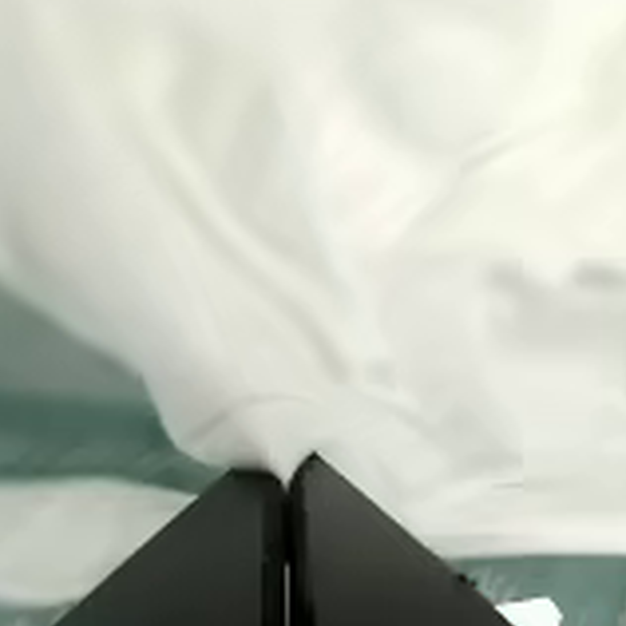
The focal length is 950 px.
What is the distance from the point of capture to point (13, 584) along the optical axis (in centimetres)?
31.6

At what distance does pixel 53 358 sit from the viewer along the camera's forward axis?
305 mm

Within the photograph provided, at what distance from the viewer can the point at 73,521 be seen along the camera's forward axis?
1.076ft

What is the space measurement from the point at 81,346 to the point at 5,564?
77 millimetres

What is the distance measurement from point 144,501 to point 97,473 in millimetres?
27

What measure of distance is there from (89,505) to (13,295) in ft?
0.280

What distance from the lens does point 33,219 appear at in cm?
28.5

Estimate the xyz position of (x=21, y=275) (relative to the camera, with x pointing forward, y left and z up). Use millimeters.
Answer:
(288, 88, 11)

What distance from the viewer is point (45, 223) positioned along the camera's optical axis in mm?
288

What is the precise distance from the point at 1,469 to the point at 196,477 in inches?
3.34

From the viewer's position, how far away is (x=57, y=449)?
1.035 ft

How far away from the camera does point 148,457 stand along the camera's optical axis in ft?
1.134

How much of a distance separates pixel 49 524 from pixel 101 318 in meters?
0.074

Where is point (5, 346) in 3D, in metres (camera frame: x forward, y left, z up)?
(0.291, 0.094, -0.010)

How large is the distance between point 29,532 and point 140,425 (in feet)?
0.172

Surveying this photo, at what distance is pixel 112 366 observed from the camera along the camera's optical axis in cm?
32.2

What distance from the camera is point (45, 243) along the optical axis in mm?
290

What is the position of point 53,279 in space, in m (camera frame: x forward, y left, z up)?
(0.296, 0.081, 0.010)
